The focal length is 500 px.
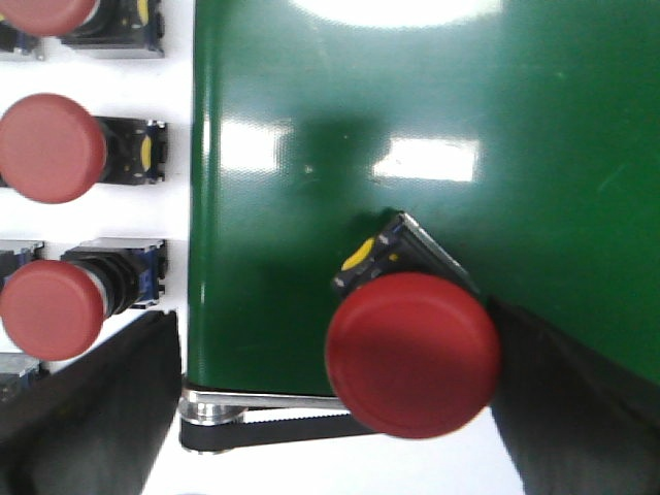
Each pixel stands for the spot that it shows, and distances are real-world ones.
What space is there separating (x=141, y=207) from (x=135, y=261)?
3.6cm

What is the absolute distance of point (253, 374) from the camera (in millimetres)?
191

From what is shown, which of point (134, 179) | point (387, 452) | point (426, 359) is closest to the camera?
point (426, 359)

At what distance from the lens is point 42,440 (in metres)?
0.07

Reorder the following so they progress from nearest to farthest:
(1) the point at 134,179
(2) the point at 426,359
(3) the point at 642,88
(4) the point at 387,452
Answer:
(2) the point at 426,359, (3) the point at 642,88, (1) the point at 134,179, (4) the point at 387,452

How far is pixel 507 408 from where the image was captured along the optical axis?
4.13 inches

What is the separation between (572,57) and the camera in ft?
0.56

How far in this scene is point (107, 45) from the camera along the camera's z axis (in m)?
0.21

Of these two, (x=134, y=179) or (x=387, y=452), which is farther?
(x=387, y=452)

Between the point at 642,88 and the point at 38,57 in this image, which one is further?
the point at 38,57

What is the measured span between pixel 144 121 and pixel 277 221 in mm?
79

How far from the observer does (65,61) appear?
243 mm

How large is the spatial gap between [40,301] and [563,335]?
0.564ft

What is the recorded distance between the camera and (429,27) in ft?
0.56

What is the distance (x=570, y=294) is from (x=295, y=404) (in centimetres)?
10.9

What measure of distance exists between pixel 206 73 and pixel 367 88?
5.6 centimetres

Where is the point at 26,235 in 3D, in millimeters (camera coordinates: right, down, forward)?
(-152, 6, 255)

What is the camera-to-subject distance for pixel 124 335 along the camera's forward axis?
0.313 feet

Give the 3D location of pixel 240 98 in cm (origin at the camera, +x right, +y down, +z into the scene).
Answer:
(-3.2, -4.4, 17.8)

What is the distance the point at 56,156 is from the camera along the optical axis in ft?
0.58

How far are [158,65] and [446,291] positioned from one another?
193 millimetres

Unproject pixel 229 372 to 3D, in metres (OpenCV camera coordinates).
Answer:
(-0.038, 0.056, 0.191)
